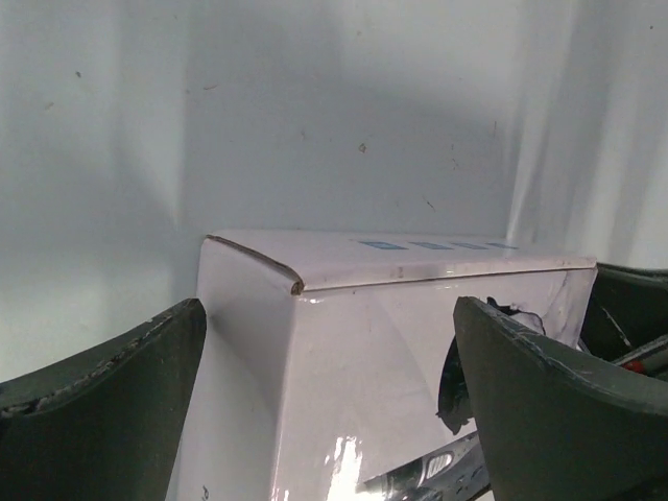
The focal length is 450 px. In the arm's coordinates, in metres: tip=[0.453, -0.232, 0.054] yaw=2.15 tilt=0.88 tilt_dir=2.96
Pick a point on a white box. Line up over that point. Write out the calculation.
White box: pixel (328, 303)
Where the gripper would land: (328, 308)
Error right in the image ≈ -0.014 m
Error up in the image ≈ 0.012 m
Image right, in the arm's axes = (cos(yaw), sin(yaw)) = (cos(2.15), sin(2.15)) = (-0.547, 0.837)
Image up, in the arm's axes = (-sin(yaw), cos(yaw)) = (-0.837, -0.547)
Move = error right * image right + error up * image up = -0.014 * (-0.547, 0.837) + 0.012 * (-0.837, -0.547) = (-0.002, -0.018) m
Goal = tip + move = (0.453, -0.232) + (-0.002, -0.018) = (0.451, -0.250) m
Distance to move = sqrt((-0.002)^2 + (-0.018)^2) = 0.018 m
Lined up already (within 0.02 m)? 0.018 < 0.02, so yes
